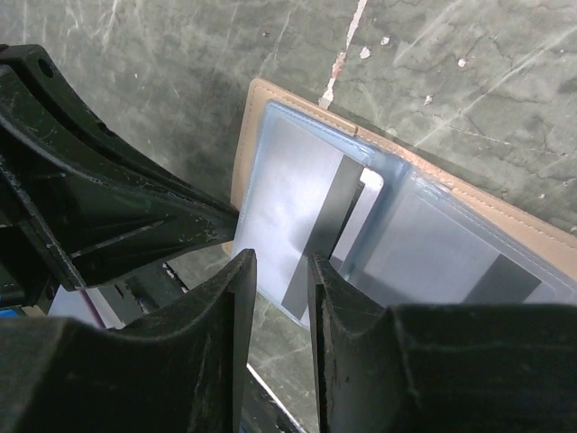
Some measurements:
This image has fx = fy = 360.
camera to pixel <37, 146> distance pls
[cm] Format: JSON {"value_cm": 12.5}
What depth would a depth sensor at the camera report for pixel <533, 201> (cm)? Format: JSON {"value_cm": 10.9}
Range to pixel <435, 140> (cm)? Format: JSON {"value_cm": 12.4}
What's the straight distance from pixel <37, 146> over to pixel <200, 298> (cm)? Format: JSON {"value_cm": 8.8}
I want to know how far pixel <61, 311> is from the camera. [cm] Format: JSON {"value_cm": 50.4}
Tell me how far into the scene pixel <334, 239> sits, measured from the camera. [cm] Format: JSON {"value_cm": 14.6}
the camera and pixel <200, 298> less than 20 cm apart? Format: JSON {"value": true}
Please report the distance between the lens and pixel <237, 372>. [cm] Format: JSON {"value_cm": 10.0}
